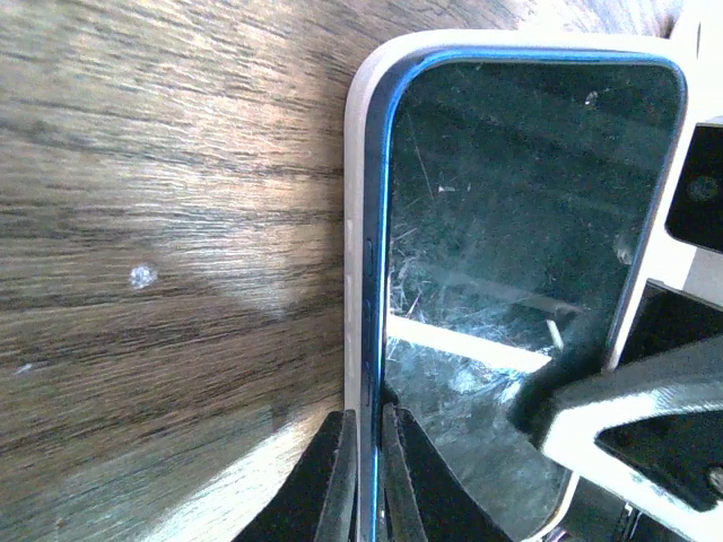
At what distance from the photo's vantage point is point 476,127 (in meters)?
0.08

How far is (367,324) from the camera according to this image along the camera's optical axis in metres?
0.09

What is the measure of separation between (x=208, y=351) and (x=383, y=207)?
40mm

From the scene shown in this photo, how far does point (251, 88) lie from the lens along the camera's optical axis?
0.216 ft

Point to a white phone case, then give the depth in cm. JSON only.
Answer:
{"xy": [353, 226], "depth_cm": 8.7}

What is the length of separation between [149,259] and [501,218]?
0.07m

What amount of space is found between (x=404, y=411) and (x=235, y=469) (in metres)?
0.04

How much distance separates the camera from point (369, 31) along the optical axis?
3.17 inches

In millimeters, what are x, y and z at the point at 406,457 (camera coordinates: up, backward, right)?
(-29, -69, 6)

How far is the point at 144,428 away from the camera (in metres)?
0.07

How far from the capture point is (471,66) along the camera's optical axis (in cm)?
7.6

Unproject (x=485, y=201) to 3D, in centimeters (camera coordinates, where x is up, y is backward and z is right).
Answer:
(1.5, -8.8, 2.4)

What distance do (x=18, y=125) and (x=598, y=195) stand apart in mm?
102

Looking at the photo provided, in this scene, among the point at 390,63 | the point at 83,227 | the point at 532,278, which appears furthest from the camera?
the point at 532,278

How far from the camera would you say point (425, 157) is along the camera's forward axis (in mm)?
80

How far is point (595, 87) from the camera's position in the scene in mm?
85

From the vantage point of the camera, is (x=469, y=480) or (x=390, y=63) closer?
(x=390, y=63)

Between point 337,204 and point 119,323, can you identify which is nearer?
point 119,323
